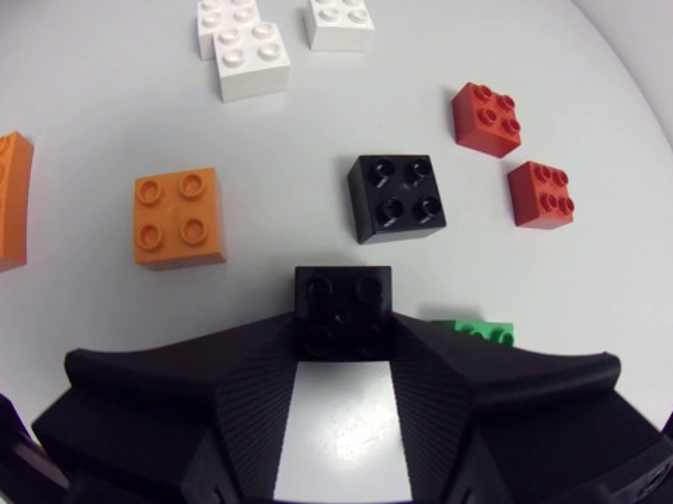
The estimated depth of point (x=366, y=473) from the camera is 4 inches.
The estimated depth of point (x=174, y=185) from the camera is 4 inches.
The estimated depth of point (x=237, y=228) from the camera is 5 inches.
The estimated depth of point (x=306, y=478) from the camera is 4 inches.
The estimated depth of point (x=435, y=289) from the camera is 5 inches.
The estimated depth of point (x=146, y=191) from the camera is 4 inches.
